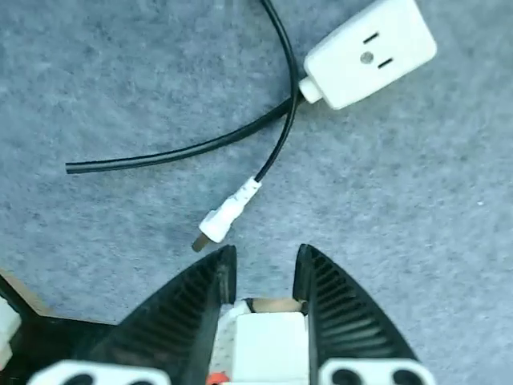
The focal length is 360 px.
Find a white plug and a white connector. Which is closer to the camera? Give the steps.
White plug: pixel (383, 42), depth ≈ 14.2 cm
White connector: pixel (214, 228), depth ≈ 18.8 cm
Comparison: 14.2 < 18.8
Closer: white plug
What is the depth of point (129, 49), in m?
0.168
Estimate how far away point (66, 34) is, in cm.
16.5
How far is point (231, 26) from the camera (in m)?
0.164
